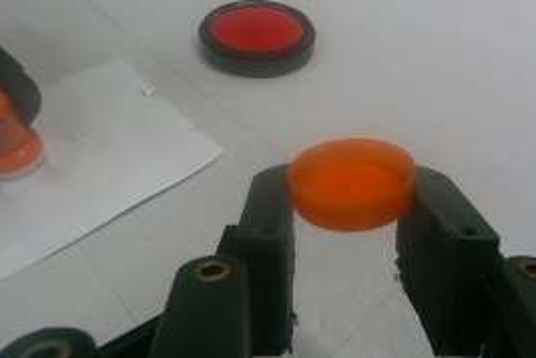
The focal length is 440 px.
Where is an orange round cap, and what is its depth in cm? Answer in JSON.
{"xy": [352, 175], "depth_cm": 10.8}
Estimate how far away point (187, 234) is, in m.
0.172
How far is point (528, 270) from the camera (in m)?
0.070
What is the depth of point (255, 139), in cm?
21.1
